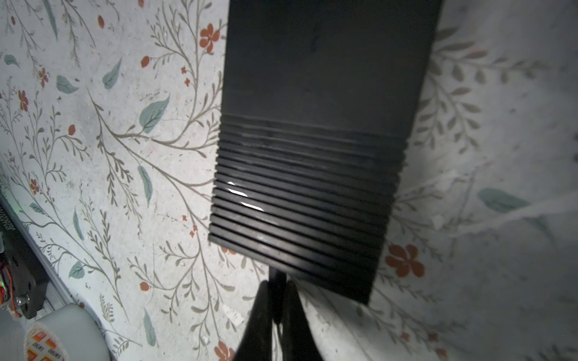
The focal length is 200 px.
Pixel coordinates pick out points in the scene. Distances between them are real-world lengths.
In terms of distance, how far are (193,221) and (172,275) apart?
45mm

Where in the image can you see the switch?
(315, 93)

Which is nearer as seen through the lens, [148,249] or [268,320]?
[268,320]

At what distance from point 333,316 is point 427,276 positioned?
46 mm

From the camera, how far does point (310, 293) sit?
10.2cm

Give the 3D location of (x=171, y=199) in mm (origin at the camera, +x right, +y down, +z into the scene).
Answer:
(-69, 14, 131)

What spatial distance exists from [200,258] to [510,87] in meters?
0.158

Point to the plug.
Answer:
(277, 277)

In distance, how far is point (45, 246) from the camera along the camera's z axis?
0.213m

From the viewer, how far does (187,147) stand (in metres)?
0.121

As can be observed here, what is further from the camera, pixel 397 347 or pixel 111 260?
pixel 111 260

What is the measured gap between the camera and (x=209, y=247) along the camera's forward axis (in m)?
0.124

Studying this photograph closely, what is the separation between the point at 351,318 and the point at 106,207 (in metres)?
0.188

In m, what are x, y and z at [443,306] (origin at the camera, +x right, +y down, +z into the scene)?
(0.065, 0.048, 0.080)

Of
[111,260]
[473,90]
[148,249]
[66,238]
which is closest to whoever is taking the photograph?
[473,90]

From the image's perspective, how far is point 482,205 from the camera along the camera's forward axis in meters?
0.072

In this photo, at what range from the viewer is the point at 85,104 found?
0.155 m

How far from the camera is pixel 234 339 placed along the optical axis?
0.125m

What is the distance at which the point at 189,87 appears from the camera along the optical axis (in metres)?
0.115
